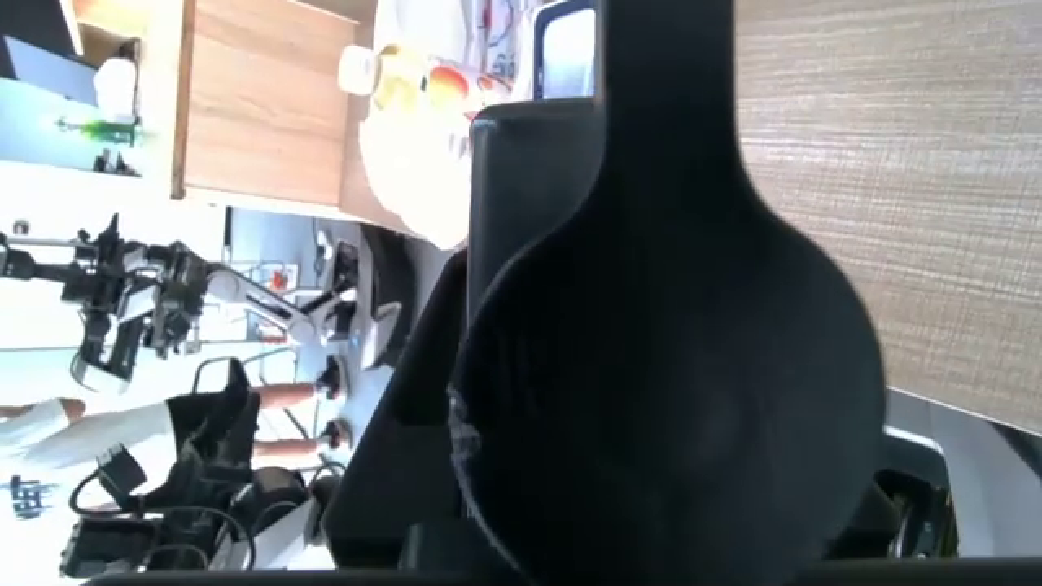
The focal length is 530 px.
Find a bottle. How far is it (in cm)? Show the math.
Location: (414, 82)
Edges: (414, 113), (431, 57)
Span in pixels = √((431 - 414)² + (113 - 57)²) = 59 px
Real span ≈ 5.2 cm
Depth = focal length × real span / span in pixels = 530 × 5.2 / 59 = 46.7 cm
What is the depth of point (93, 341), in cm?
154.3
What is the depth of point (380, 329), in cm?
206.3
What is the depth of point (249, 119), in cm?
86.3
